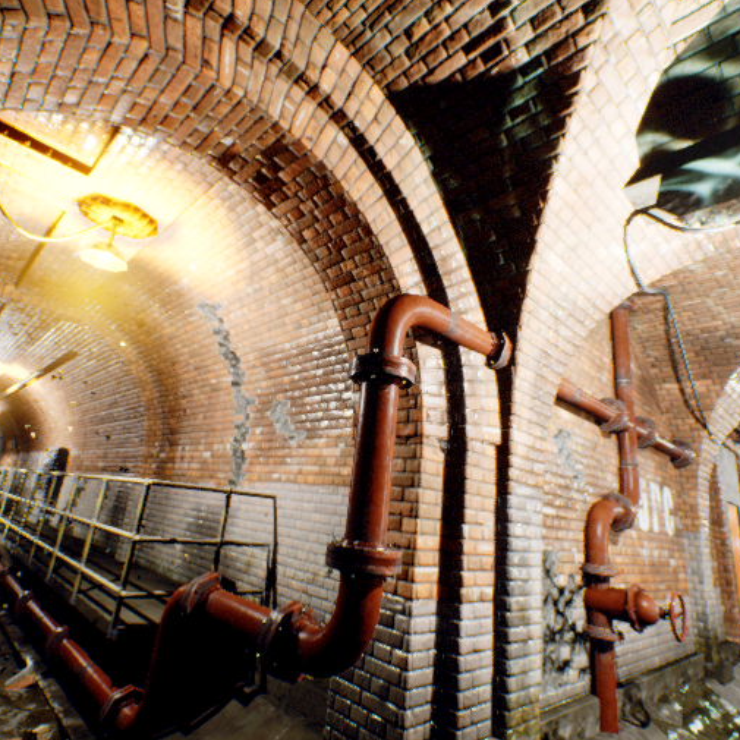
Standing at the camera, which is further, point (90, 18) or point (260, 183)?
point (260, 183)

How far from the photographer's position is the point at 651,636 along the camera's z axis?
5372mm

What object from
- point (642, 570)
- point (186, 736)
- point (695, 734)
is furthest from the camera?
point (642, 570)

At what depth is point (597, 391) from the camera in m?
5.31

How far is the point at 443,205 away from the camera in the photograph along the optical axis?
338cm

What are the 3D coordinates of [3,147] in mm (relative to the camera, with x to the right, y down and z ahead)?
(-3105, -1891, 3842)

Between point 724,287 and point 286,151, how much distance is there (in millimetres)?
5179

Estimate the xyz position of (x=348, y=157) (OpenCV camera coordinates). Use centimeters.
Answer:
(-14, -137, 296)

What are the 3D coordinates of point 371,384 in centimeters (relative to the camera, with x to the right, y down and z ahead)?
(1, 8, 263)

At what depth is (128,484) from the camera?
344 inches

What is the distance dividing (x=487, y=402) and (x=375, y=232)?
4.75 ft

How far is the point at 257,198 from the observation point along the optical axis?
10.7ft

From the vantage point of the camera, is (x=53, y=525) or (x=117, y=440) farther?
(x=53, y=525)

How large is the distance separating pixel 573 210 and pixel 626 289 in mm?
1213

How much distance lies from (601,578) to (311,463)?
9.54 feet

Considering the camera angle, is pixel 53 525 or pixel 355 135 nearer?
pixel 355 135

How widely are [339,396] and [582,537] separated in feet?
8.78

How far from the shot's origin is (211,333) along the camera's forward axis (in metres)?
6.26

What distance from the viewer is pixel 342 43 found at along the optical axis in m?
2.93

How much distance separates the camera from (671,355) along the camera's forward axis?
255 inches

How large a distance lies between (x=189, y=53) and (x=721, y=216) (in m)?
4.10

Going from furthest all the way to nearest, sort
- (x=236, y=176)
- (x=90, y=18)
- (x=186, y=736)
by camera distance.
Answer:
(x=186, y=736) > (x=236, y=176) > (x=90, y=18)

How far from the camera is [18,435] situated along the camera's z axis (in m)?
18.1
